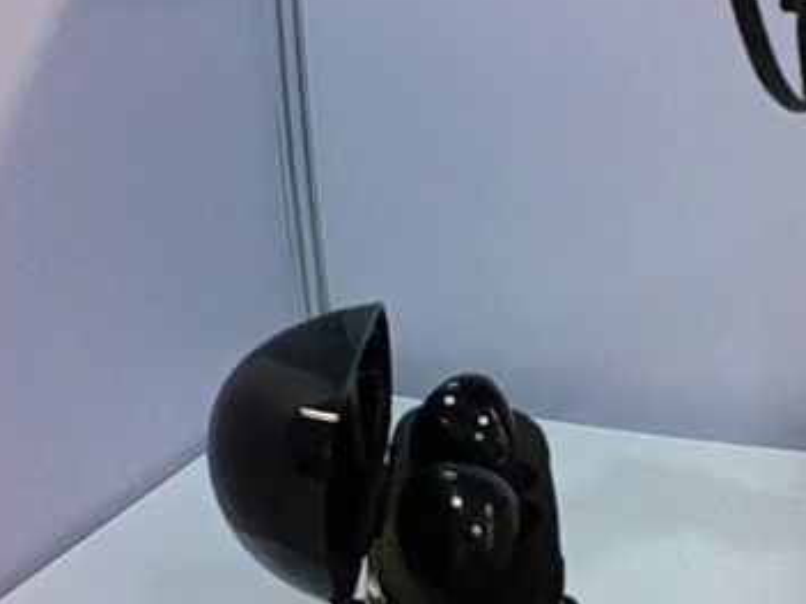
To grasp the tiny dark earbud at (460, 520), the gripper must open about 0.012 meters.
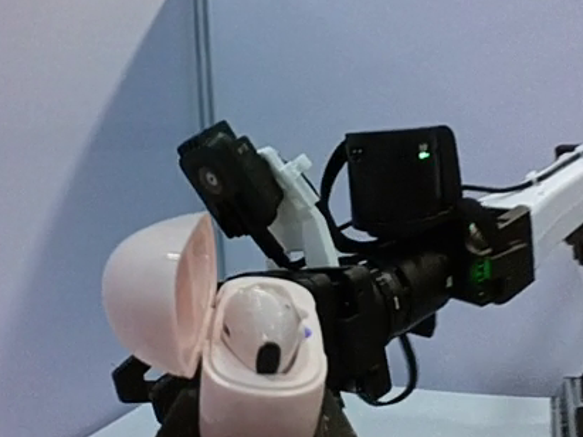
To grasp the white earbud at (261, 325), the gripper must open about 0.013 meters.
